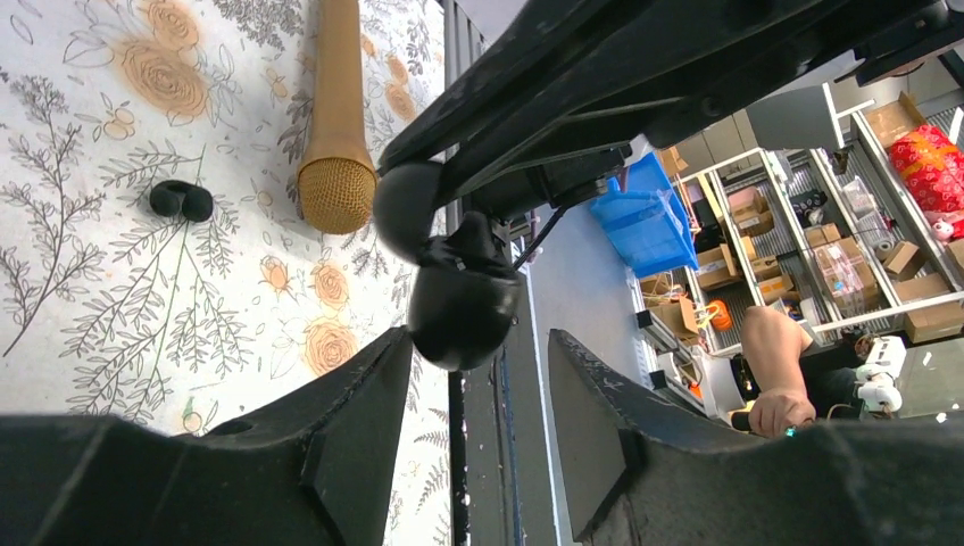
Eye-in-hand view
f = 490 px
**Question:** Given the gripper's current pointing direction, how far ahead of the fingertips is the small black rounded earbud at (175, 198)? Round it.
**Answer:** Roughly 4 in ahead of the tips.

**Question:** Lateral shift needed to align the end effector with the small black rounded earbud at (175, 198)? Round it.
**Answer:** Estimate: 6 in left.

